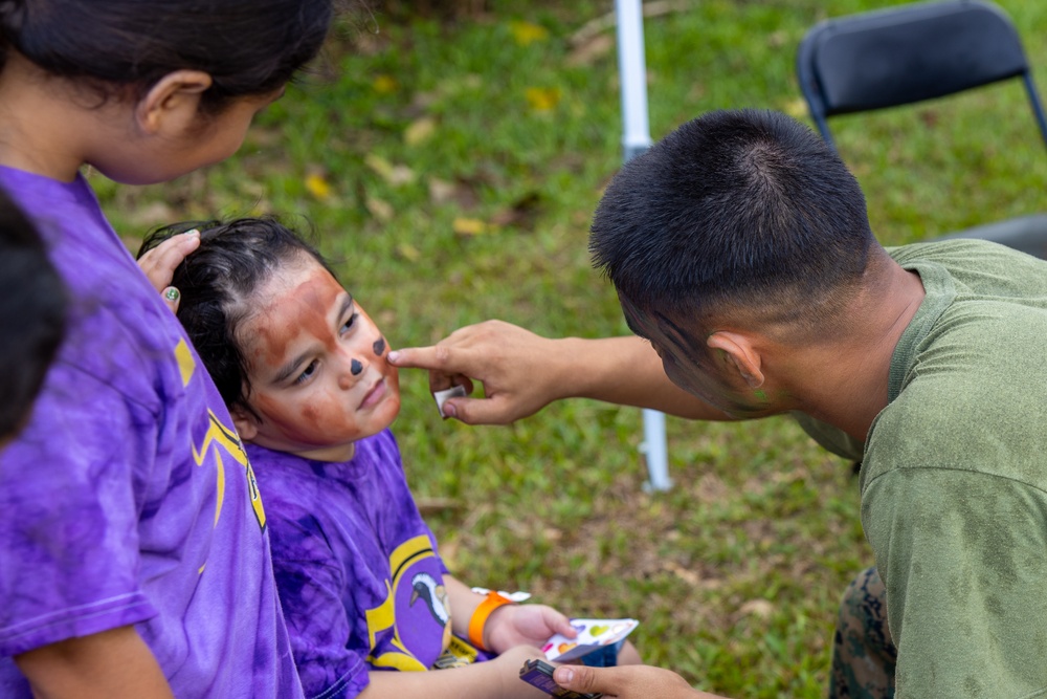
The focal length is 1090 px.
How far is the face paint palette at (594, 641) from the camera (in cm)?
208.8
